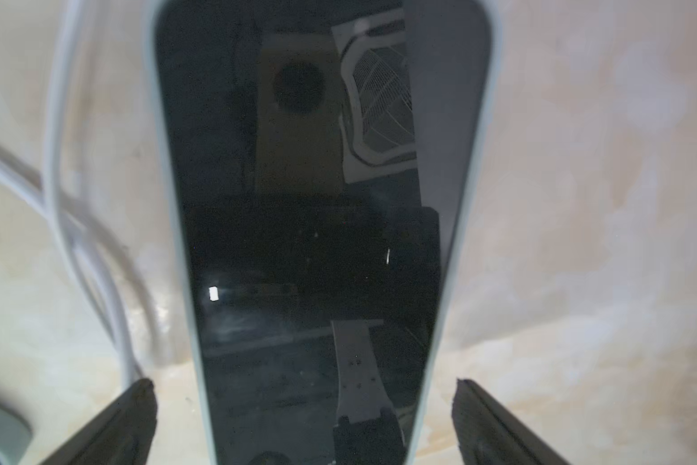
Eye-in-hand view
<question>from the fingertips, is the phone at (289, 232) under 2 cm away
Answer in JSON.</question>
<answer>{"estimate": false}</answer>
